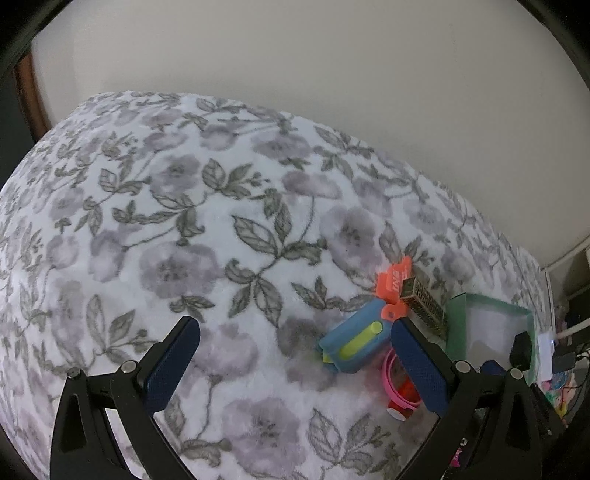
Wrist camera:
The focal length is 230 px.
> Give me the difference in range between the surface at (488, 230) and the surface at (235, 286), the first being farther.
11.2 cm
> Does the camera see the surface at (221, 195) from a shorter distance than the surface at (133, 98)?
yes
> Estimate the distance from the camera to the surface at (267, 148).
26.1 cm
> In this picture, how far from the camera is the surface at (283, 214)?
21.6 cm
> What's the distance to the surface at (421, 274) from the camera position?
21.9 cm
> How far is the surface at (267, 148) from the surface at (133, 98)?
35.4 cm
